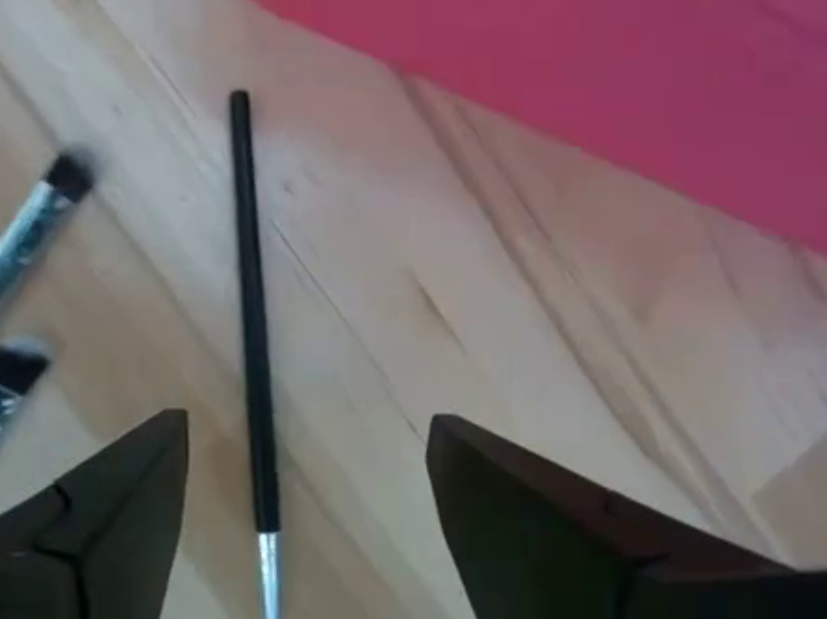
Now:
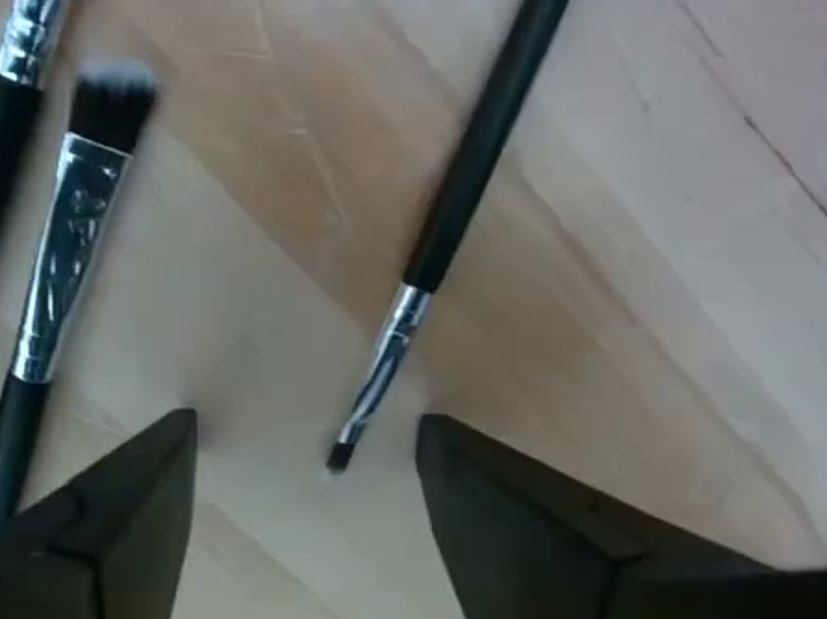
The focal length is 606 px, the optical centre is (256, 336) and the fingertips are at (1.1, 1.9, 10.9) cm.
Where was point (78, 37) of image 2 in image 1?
[4, 323]
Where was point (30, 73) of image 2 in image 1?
out of view
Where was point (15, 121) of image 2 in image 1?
out of view
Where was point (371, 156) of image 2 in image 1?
[198, 431]
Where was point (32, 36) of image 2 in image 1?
out of view
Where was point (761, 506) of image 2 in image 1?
out of view
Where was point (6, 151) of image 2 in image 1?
out of view
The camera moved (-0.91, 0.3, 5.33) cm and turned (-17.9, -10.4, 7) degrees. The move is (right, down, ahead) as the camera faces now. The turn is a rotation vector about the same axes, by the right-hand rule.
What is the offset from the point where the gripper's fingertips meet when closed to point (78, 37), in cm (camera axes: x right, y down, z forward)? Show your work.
Same point in image 1: (4, 323)
Lens distortion: small
Corrected for the turn = (4, 323) rotated by (17.9, 10.4, -7) degrees = (106, 157)
Parallax in y = 157 − 37 = 120 px
Pixels from centre = 157 − 336 = -179 px
Depth = (focal length × move down − pixels from centre × move ahead) / parallax = (606 × 0.3 − (-179) × 5.33) / 120 = (181.8 − (-954.07)) / 120 = 1135.87 / 120 = 9.5 cm
Right of the camera = (x − centre x) × depth / focal length = (78 − 256) × 9.5 / 606 = -2.8 cm
Down from the camera = (y − centre y) × depth / focal length = (37 − 336) × 9.5 / 606 = -4.7 cm
Offset = (right, down, depth) − fingertips = (-2.8, -4.7, 9.5) − (1.1, 1.9, 10.9) = (-3.9, -6.6, -1.4) cm
Between the fingers? no
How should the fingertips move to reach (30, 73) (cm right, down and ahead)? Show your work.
Same point in image 1: out of view, so can't triangulate
Depth by eye ≈ 9.3 cm
Right of the camera = (x − centre x) × depth / focal length = (30 − 256) × 9.3 / 606 = -3.5 cm
Down from the camera = (y − centre y) × depth / focal length = (73 − 336) × 9.3 / 606 = -4.0 cm
Offset = (right, down, depth) − fingertips = (-3.5, -4.0, 9.3) − (1.1, 1.9, 10.9) = (-4.6, -5.9, -1.6) cm
Between the fingers? no
